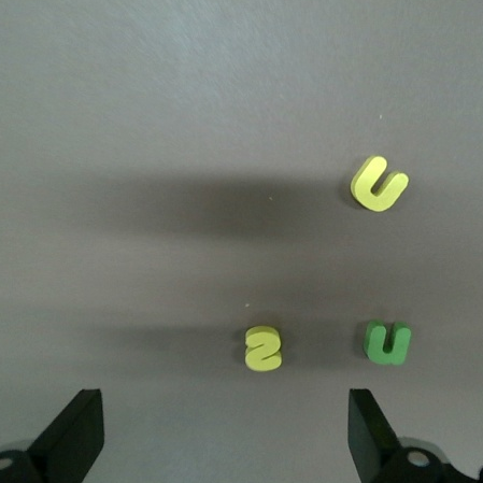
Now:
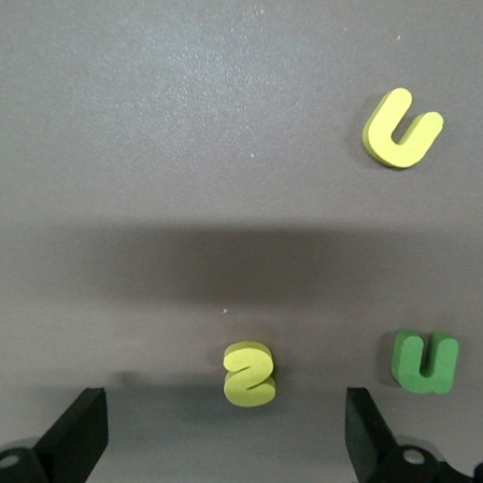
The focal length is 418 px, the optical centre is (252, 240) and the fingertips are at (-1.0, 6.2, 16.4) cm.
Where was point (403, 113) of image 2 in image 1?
[380, 174]
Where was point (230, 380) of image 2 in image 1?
[250, 353]
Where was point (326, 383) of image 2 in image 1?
[317, 355]
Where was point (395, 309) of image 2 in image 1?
[368, 304]
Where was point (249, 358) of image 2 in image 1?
[264, 338]
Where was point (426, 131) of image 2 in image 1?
[396, 187]
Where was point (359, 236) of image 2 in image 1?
[345, 255]
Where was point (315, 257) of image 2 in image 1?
[313, 268]
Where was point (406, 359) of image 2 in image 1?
[373, 341]
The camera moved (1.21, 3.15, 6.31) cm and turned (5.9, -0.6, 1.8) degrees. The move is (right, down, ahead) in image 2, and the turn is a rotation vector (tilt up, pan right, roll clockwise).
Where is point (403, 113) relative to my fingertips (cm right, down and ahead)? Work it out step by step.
In image 1: (380, 174)
Lens distortion: small
Corrected for the turn = (380, 174) rotated by (-5.9, 0.6, -1.8) degrees = (382, 213)
Disparity in y = 213 − 113 = 100 px
Pixels from centre = 213 − 240 = -27 px
Depth = (focal length × move down − pixels from centre × move ahead) ÷ disparity = (418 × 3.15 − (-27) × 6.31) ÷ 100 = (1316.7 − (-170.37)) ÷ 100 = 1487.07 ÷ 100 = 14.9 cm
Right of the camera = (x − centre x) × depth ÷ focal length = (403 − 252) × 14.9 ÷ 418 = 5.4 cm
Down from the camera = (y − centre y) × depth ÷ focal length = (113 − 240) × 14.9 ÷ 418 = -4.5 cm
Offset = (right, down, depth) − fingertips = (5.4, -4.5, 14.9) − (-1.0, 6.2, 16.4) = (6.4, -10.7, -1.5) cm
Would closing now pinch that exact spot? no
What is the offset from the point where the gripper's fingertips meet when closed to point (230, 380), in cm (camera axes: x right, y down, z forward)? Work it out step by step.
In image 1: (250, 353)
Lens distortion: small
Corrected for the turn = (250, 353) rotated by (-5.9, 0.6, -1.8) degrees = (259, 401)
Disparity in x = 259 − 230 = 29 px
Pixels from centre = 259 − 252 = 7 px
Depth = (focal length × move right − pixels from centre × move ahead) ÷ disparity = (418 × 1.21 − 7 × 6.31) ÷ 29 = (505.78 − 44.17) ÷ 29 = 461.61 ÷ 29 = 15.9 cm
Right of the camera = (x − centre x) × depth ÷ focal length = (230 − 252) × 15.9 ÷ 418 = -0.8 cm
Down from the camera = (y − centre y) × depth ÷ focal length = (380 − 240) × 15.9 ÷ 418 = 5.3 cm
Offset = (right, down, depth) − fingertips = (-0.8, 5.3, 15.9) − (-1.0, 6.2, 16.4) = (0.2, -0.9, -0.5) cm
Would closing now pinch that exact spot? yes
